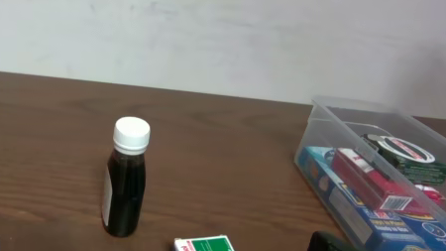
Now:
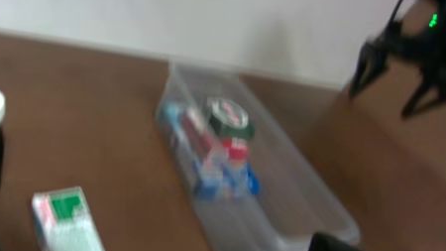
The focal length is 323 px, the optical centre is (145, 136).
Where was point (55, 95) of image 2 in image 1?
[183, 140]
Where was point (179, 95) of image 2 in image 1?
[328, 132]
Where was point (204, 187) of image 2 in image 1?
[383, 240]
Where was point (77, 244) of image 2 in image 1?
out of view
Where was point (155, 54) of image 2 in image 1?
[280, 99]
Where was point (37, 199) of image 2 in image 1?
[179, 243]
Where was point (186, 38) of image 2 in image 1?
[316, 79]
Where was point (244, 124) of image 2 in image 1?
[429, 159]
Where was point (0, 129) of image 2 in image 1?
[143, 158]
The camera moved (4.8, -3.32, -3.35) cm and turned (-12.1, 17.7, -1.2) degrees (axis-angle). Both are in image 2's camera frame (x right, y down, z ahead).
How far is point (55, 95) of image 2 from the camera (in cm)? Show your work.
In image 1: (183, 140)
Lens distortion: small
With the camera's turn undone = (183, 140) rotated by (12.1, -17.7, 1.2) degrees = (82, 70)
Disparity in x = 82 - 55 = 27 px
Pixels from centre = 82 - 145 = -63 px
Depth = (focal length * move right - pixels from centre * move ahead) / disparity = (323 * 4.8 - (-63) * (-3.35)) / 27 = (1550.4 - 211.05) / 27 = 1339.35 / 27 = 49.6 cm
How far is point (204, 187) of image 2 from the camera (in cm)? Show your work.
In image 1: (383, 240)
Lens distortion: too large to triangulate
Depth: about 41.6 cm
